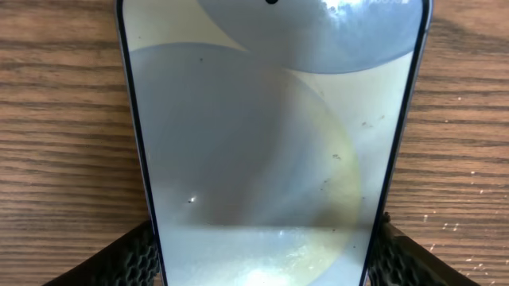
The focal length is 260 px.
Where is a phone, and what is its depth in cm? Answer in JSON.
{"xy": [271, 80], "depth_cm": 6.7}
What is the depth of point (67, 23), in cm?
7.0
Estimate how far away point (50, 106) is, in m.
0.079
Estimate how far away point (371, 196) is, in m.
0.081
